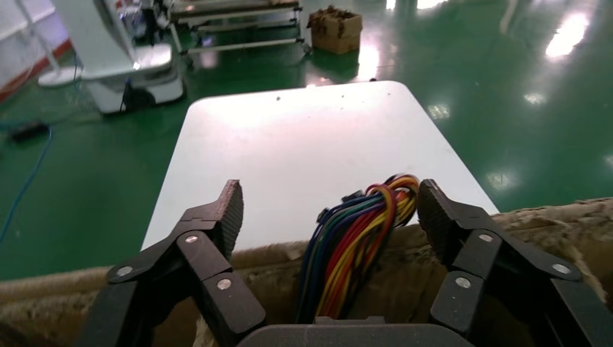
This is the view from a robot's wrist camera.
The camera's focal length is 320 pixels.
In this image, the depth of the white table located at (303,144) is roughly 0.68m.
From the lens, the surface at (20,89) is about 2.55m away.
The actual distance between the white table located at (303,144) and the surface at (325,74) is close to 1.96m.
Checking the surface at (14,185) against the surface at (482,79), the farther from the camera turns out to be the surface at (482,79).
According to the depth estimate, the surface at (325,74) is 2.49m from the camera.
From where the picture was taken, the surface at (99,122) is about 2.12m away.
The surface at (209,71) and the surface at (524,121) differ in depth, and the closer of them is the surface at (524,121).
